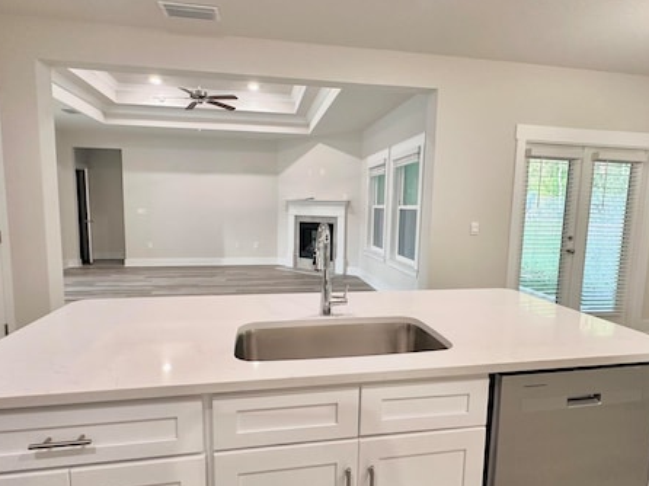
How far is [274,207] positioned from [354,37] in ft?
17.0

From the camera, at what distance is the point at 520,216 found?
3.88 metres

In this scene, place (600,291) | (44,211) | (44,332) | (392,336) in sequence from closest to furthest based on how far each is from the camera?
1. (44,332)
2. (392,336)
3. (44,211)
4. (600,291)

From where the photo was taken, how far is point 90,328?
57.7 inches

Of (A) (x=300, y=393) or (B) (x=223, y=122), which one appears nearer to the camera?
(A) (x=300, y=393)

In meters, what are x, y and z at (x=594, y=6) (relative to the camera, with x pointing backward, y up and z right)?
(-2.68, 1.60, 1.82)

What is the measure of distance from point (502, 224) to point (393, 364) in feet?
10.3

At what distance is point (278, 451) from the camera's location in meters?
1.14

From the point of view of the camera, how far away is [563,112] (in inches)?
152

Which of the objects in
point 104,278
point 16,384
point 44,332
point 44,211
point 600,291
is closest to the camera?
point 16,384

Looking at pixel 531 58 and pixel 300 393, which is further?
pixel 531 58

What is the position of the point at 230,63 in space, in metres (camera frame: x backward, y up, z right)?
(-3.28, 1.47, -0.77)

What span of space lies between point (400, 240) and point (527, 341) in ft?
13.8

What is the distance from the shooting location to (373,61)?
351 centimetres

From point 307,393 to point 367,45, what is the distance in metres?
3.14

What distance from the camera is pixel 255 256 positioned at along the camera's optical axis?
8.25 metres

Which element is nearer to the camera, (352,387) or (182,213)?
(352,387)

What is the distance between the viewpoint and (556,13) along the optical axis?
9.15ft

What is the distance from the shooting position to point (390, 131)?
5.73 m

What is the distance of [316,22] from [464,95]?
5.09 feet

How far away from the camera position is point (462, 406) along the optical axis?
1229 mm

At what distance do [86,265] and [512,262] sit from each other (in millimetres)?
7723

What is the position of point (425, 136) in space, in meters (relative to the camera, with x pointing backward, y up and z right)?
(-4.06, 1.09, 1.04)
